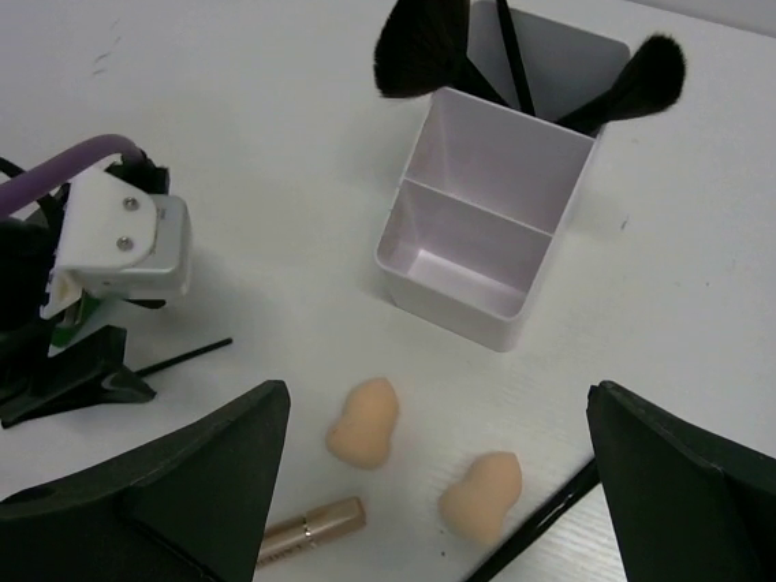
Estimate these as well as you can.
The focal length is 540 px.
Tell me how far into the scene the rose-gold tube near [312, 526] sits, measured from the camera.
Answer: 31.5 cm
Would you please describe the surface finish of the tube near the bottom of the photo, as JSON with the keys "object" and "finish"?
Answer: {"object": "tube", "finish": "shiny, metallic"}
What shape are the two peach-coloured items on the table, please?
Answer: Rounded, like a gourd or pear
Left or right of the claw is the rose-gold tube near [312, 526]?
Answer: Left
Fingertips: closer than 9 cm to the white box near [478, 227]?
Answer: No
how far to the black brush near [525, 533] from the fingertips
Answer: 20.8 cm
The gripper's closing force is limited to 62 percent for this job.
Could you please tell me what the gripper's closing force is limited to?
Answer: 62 percent
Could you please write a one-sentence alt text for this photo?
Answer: Robot grippers reach over a white table holding makeup items and a divided organizer with black brushes in it.
